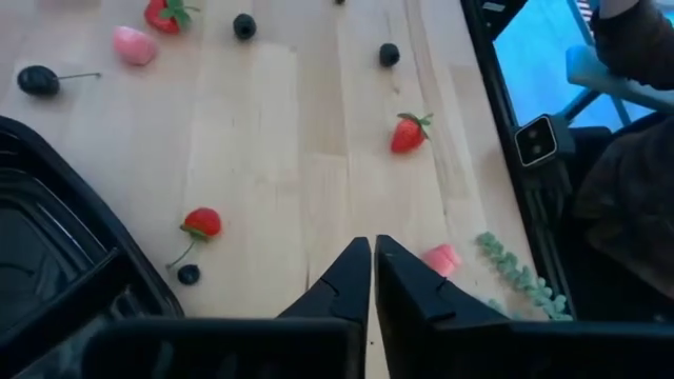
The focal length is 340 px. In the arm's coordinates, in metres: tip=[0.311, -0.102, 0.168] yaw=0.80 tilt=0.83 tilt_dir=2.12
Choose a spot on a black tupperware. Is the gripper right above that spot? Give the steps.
Black tupperware: at (80, 280)
Where the gripper would land: (294, 315)
Gap right in the image ≈ -0.138 m
Gap up in the image ≈ 0.012 m
Image right, in the arm's axes = (cos(yaw), sin(yaw)) = (cos(0.80), sin(0.80)) = (0.697, 0.717)
Image up, in the arm's axes = (-sin(yaw), cos(yaw)) = (-0.717, 0.697)
Move = gap right × image right + gap up × image up = -0.138 × (0.697, 0.717) + 0.012 × (-0.717, 0.697) = (-0.105, -0.091) m
Target = tip + move = (0.311, -0.102) + (-0.105, -0.091) = (0.206, -0.193) m
Length of the move = √((-0.105)² + (-0.091)²) = 0.139 m
Lined up (within 0.02 m)? 0.139 ≥ 0.02, so no
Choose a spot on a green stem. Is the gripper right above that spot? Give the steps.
Green stem: at (170, 266)
Where the gripper would land: (294, 315)
Gap right in the image ≈ -0.096 m
Gap up in the image ≈ 0.032 m
Image right, in the arm's axes = (cos(yaw), sin(yaw)) = (cos(0.80), sin(0.80)) = (0.697, 0.717)
Image up, in the arm's axes = (-sin(yaw), cos(yaw)) = (-0.717, 0.697)
Move = gap right × image right + gap up × image up = -0.096 × (0.697, 0.717) + 0.032 × (-0.717, 0.697) = (-0.090, -0.047) m
Target = tip + move = (0.311, -0.102) + (-0.090, -0.047) = (0.221, -0.149) m
Length of the move = √((-0.090)² + (-0.047)²) = 0.102 m
Lined up (within 0.02 m)? 0.102 ≥ 0.02, so no
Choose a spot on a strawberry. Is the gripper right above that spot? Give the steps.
Strawberry: at (411, 135)
Where the gripper would land: (294, 315)
Gap right in the image ≈ 0.101 m
Gap up in the image ≈ 0.168 m
Image right, in the arm's axes = (cos(yaw), sin(yaw)) = (cos(0.80), sin(0.80)) = (0.697, 0.717)
Image up, in the arm's axes = (-sin(yaw), cos(yaw)) = (-0.717, 0.697)
Move = gap right × image right + gap up × image up = 0.101 × (0.697, 0.717) + 0.168 × (-0.717, 0.697) = (-0.050, 0.190) m
Target = tip + move = (0.311, -0.102) + (-0.050, 0.190) = (0.261, 0.088) m
Length of the move = √((-0.050)² + 0.190²) = 0.196 m
Lined up (within 0.02 m)? 0.196 ≥ 0.02, so no
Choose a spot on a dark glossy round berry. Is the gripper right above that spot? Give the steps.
Dark glossy round berry: at (244, 22)
Where the gripper would land: (294, 315)
Gap right in the image ≈ -0.070 m
Gap up in the image ≈ 0.272 m
Image right, in the arm's axes = (cos(yaw), sin(yaw)) = (cos(0.80), sin(0.80)) = (0.697, 0.717)
Image up, in the arm's axes = (-sin(yaw), cos(yaw)) = (-0.717, 0.697)
Move = gap right × image right + gap up × image up = -0.070 × (0.697, 0.717) + 0.272 × (-0.717, 0.697) = (-0.244, 0.139) m
Target = tip + move = (0.311, -0.102) + (-0.244, 0.139) = (0.067, 0.037) m
Length of the move = √((-0.244)² + 0.139²) = 0.281 m
Lined up (within 0.02 m)? 0.281 ≥ 0.02, so no
